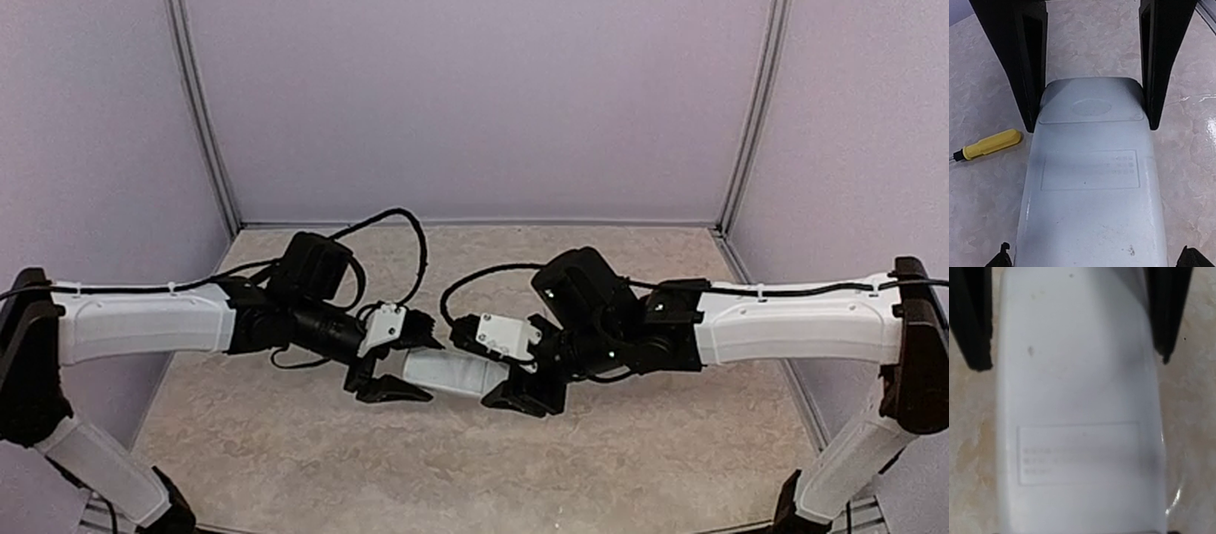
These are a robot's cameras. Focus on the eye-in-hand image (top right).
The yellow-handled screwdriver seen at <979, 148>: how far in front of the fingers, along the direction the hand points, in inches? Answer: 8.5 inches
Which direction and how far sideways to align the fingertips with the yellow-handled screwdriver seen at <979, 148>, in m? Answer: left: 0.144 metres
